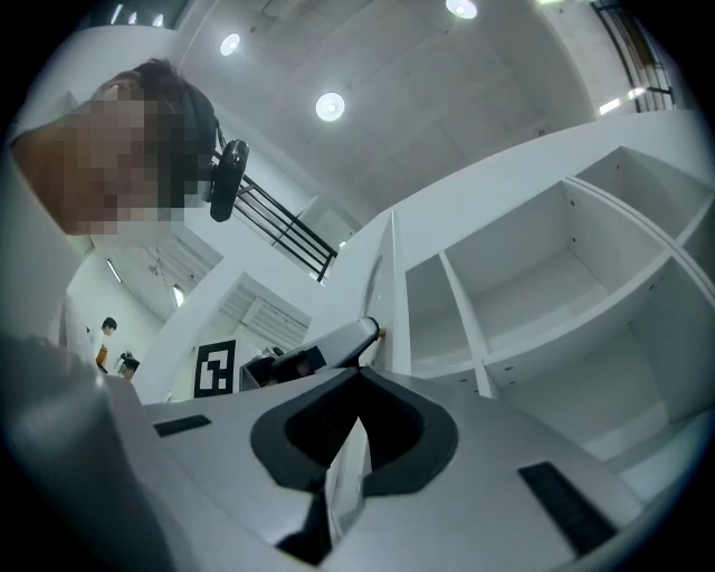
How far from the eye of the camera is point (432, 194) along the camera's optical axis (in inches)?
51.93

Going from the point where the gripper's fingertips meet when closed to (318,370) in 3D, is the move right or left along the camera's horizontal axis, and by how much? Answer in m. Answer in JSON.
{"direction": "left", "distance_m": 0.028}

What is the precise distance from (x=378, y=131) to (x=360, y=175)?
1.153m

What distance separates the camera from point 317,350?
14.2 centimetres

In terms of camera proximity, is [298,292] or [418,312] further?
[298,292]

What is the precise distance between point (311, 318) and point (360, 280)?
0.649 metres

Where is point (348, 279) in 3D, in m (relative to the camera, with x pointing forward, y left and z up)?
(1.496, 0.099, 0.043)

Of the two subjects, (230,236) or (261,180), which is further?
(261,180)

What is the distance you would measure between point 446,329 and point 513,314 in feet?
0.714

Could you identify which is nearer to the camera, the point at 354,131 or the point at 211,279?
the point at 211,279

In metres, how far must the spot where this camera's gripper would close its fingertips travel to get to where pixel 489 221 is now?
0.471

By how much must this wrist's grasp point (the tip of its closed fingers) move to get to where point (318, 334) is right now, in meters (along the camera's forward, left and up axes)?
(1.143, 0.301, -0.331)

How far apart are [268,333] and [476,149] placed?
5764mm

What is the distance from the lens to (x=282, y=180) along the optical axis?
2.812 metres

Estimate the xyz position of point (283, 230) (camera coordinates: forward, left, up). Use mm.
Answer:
(2048, 993, 707)

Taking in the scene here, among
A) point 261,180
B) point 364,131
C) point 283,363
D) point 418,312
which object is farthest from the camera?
point 364,131

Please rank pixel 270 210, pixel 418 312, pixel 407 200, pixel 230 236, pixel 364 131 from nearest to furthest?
pixel 418 312 → pixel 230 236 → pixel 407 200 → pixel 270 210 → pixel 364 131

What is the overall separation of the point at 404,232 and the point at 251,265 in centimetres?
133.1

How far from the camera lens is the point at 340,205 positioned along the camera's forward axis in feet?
10.598

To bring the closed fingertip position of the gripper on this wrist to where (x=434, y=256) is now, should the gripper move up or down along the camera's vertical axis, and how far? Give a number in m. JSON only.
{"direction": "up", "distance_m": 0.131}

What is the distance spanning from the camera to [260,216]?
1847 millimetres

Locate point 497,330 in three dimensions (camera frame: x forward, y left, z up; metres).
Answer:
(0.402, -0.403, -0.132)

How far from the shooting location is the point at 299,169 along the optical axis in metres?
2.806

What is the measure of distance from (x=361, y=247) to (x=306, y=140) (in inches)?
144.07

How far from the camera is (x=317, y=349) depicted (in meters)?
0.142

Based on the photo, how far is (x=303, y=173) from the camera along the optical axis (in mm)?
2864

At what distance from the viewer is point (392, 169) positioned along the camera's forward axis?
142.96 inches
